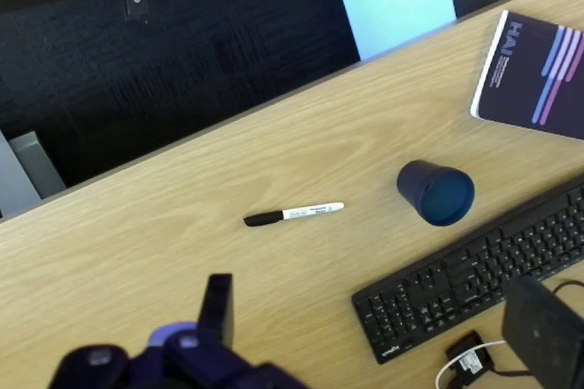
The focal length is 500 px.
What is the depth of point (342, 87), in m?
0.631
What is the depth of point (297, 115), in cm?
63.3
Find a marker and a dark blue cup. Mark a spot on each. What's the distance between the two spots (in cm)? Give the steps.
Marker: pixel (268, 217), depth: about 67.6 cm
Dark blue cup: pixel (435, 186), depth: about 63.8 cm
Gap across the image: about 21.6 cm
Depth gap = 67.6 - 63.8 = 3.8 cm
Total distance = sqrt(gap across the image^2 + depth gap^2) = sqrt(21.6^2 + 3.8^2) = 21.9 cm
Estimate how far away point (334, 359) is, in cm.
80.8
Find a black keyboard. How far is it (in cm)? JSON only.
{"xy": [560, 227], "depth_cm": 77.6}
